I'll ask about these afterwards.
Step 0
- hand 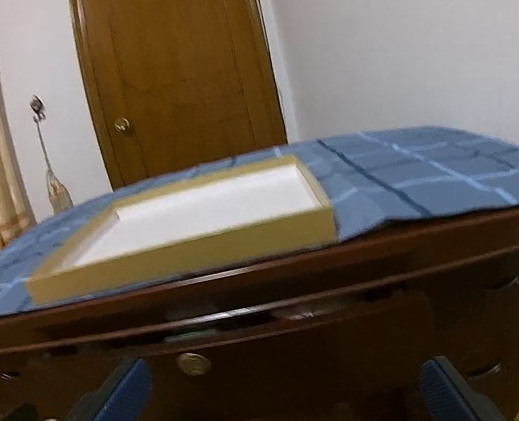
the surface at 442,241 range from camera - 0.256 metres
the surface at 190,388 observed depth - 0.284 metres
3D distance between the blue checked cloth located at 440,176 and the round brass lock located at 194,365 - 0.350 metres
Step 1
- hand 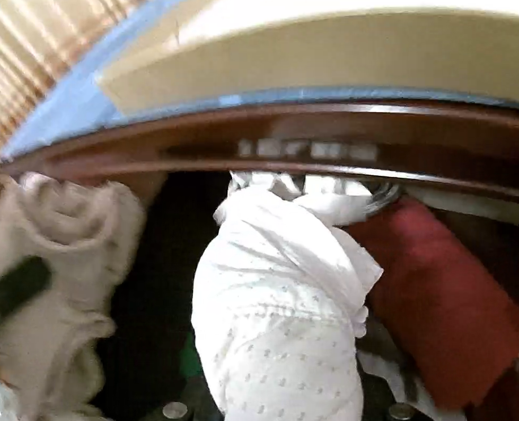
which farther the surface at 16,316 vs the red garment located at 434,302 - The red garment located at 434,302
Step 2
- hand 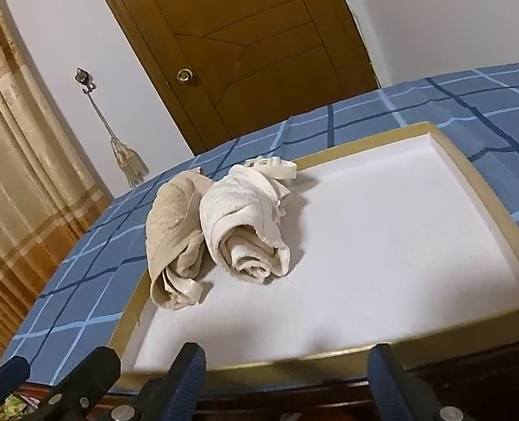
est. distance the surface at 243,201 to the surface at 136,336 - 0.156 metres
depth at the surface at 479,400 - 0.212 metres
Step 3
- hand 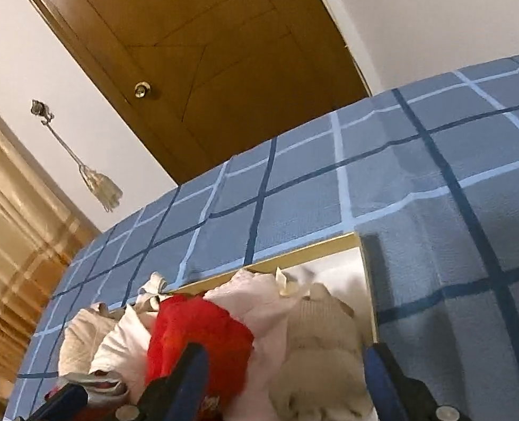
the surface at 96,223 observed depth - 1.370 metres
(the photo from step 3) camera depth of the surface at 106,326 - 0.279 metres
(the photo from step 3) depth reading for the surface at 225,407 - 0.169 metres
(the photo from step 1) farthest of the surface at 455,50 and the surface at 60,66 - The surface at 60,66
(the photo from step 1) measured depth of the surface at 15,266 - 0.110 metres
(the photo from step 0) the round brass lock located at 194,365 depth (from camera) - 0.272 metres
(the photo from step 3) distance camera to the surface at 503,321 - 0.143 metres
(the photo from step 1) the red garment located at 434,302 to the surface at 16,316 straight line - 0.211 metres
